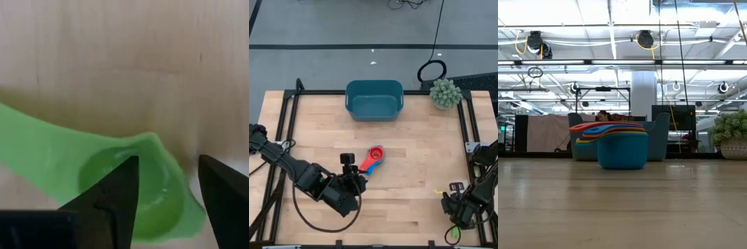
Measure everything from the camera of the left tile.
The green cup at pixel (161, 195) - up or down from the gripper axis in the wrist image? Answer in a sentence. It's down.
